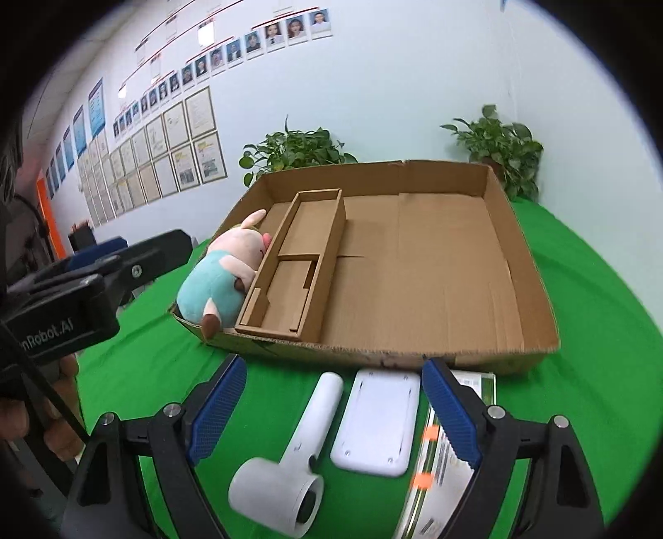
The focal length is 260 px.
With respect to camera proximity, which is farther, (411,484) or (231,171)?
(231,171)

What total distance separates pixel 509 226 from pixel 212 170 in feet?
4.857

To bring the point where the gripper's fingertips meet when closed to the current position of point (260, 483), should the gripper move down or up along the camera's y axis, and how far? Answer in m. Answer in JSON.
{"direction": "down", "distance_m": 0.096}

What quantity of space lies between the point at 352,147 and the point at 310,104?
0.296 metres

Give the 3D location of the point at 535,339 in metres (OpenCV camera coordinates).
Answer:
(0.209, 0.060, 0.201)

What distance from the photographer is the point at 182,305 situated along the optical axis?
26.4 cm

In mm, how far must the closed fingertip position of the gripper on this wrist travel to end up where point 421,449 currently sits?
112

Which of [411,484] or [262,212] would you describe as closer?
[411,484]

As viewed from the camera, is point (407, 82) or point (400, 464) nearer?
point (400, 464)

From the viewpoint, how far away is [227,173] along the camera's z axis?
1.262 m

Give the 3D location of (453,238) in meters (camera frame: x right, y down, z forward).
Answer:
(0.175, -0.065, 0.347)

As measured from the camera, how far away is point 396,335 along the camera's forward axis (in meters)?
0.273

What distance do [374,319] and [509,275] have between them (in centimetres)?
19.5

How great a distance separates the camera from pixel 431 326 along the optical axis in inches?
10.65

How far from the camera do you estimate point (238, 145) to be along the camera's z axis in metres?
1.156

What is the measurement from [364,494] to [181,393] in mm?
243

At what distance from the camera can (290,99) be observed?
0.981 meters

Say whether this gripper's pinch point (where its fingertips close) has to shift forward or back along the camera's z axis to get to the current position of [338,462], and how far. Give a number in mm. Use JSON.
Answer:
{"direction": "forward", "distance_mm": 35}

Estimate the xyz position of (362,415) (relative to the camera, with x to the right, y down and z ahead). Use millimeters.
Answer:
(23, 112, 194)

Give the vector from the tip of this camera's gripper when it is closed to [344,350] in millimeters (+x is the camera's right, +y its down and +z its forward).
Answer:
(7, 22, 85)

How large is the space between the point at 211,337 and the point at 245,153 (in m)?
1.063

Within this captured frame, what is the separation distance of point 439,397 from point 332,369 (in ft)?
0.593

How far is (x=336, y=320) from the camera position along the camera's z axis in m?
0.302

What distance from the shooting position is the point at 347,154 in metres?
1.078

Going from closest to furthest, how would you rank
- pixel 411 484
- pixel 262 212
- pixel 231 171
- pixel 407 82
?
1. pixel 411 484
2. pixel 262 212
3. pixel 407 82
4. pixel 231 171

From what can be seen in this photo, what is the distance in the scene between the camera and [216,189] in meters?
1.329

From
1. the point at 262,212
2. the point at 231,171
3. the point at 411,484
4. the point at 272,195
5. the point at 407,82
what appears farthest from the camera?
the point at 231,171
